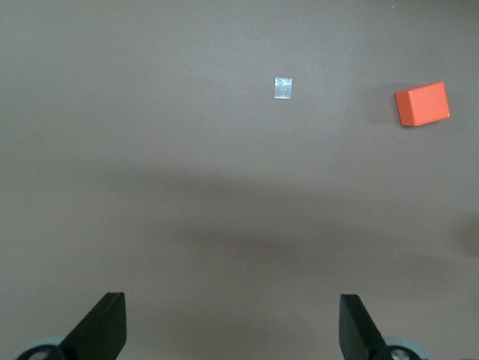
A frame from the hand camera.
Given the gripper's current pointing direction, how far ahead of the fingertips is the orange cube seen at [424, 104]?
A) 33.7 centimetres B) 9.2 centimetres C) 17.6 centimetres
=> A)
left or right of the jaws: the orange cube seen at [424, 104]
A) left B) right
=> B)
Going by the picture from the wrist, should the gripper shift up or shift down to point at the orange cube seen at [424, 104]?
A) up B) down
=> A)
